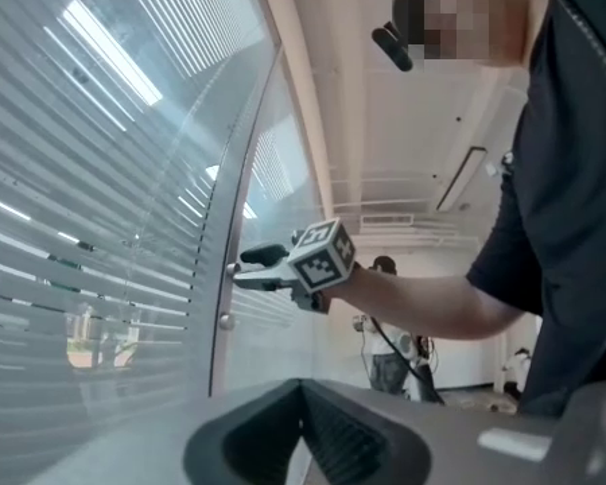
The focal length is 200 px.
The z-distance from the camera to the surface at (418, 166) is 3.30 m.
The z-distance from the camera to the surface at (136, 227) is 0.22 m.
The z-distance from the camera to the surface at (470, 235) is 3.81 m.
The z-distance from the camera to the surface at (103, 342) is 0.14 m.
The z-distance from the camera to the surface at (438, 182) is 3.49 m.
